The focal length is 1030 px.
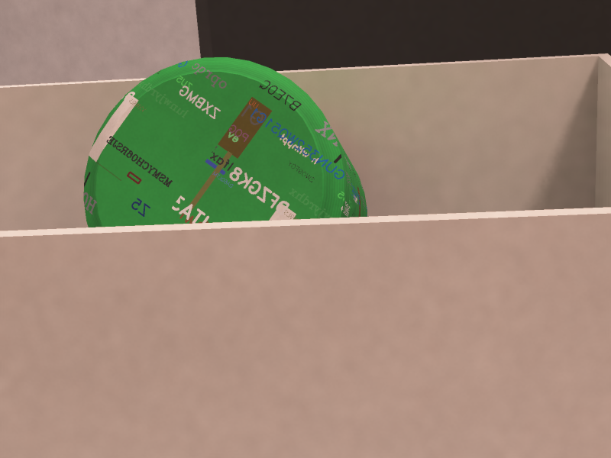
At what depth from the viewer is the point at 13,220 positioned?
0.446m

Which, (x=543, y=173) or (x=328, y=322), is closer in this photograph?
(x=328, y=322)

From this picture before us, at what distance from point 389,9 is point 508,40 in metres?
0.066

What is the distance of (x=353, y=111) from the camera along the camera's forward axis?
16.48 inches

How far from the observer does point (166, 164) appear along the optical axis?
0.307 m

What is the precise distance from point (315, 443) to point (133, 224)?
9.7 cm

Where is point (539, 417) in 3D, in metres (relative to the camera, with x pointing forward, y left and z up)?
(0.239, -0.054, -0.044)

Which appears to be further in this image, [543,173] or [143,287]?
[543,173]

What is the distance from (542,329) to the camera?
232mm

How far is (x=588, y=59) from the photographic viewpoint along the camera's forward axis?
1.327 feet

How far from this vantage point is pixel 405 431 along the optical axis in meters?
0.243

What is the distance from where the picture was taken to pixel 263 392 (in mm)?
243

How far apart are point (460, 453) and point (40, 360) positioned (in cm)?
10.2

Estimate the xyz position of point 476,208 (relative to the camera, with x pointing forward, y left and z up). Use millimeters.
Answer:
(427, -71, 9)

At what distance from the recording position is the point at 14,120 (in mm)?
431

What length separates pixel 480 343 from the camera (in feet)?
0.770

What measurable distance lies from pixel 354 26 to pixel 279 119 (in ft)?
0.867

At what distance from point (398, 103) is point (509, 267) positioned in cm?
19.7

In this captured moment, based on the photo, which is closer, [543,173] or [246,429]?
[246,429]

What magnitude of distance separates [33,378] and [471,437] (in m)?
0.105

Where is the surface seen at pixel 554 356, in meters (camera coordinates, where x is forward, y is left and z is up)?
(0.234, -0.057, -0.029)
